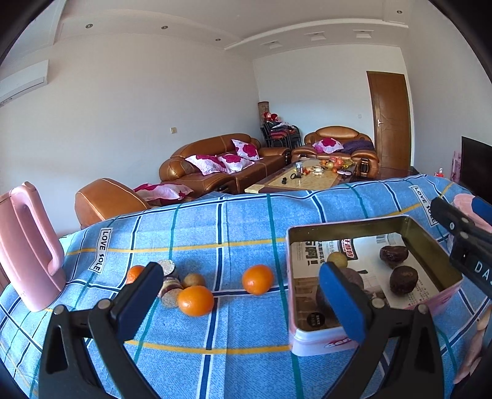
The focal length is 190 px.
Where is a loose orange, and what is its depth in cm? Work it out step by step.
Pixel: (257, 279)
Opposite edges: (243, 287), (272, 272)
Apparent span = √((272 − 243)² + (287 − 272)²) = 33 px
True span ≈ 3.6 cm
Distance = focal length × true span ÷ apparent span = 190 × 3.6 ÷ 33 = 20.7 cm
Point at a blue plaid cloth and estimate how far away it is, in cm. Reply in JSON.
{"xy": [197, 233], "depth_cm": 28.5}
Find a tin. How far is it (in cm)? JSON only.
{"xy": [311, 344], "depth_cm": 10.8}
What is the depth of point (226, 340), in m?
0.150
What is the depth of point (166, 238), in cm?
28.6
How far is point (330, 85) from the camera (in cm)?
300.0
